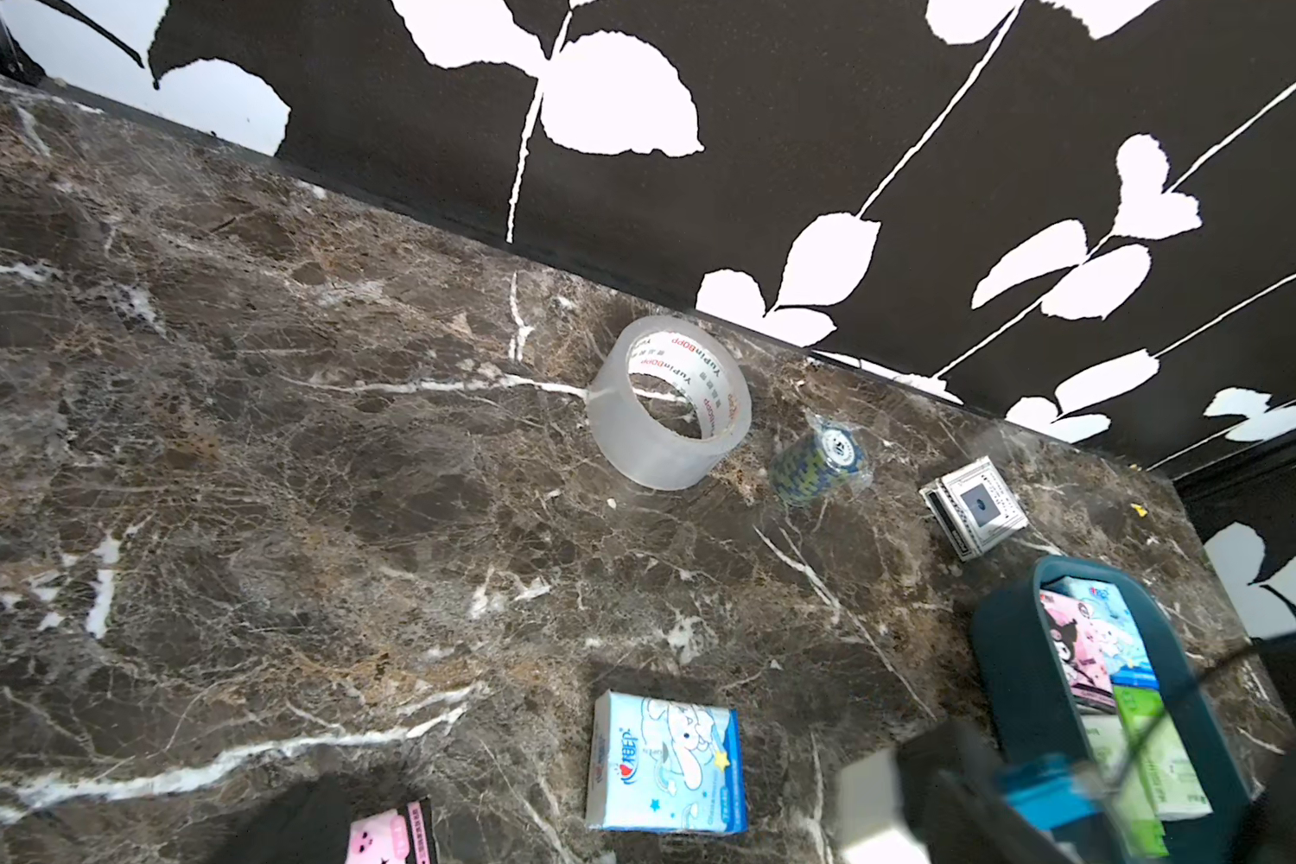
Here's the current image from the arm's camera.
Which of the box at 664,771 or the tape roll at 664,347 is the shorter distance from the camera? the box
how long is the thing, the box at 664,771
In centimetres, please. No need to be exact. 7 centimetres
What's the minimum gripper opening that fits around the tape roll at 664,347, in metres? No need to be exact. 0.09 metres
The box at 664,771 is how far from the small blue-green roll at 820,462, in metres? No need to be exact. 0.21 metres
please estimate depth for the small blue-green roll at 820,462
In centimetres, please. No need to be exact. 38 centimetres
